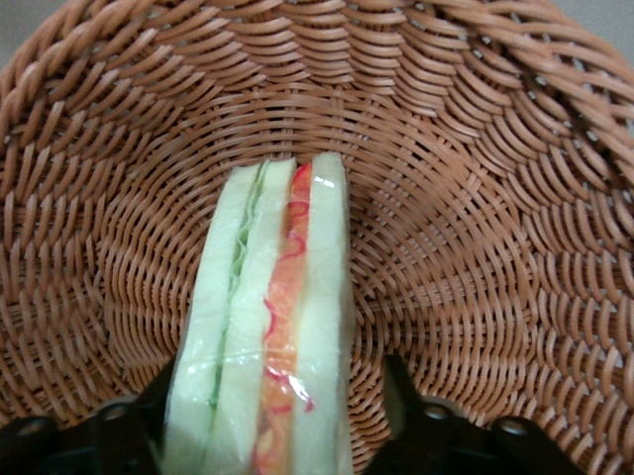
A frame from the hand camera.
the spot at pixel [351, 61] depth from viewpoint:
14.1 centimeters
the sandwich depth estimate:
11.0 centimeters
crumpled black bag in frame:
NO
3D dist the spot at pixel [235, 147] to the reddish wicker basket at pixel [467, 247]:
11.0 centimeters
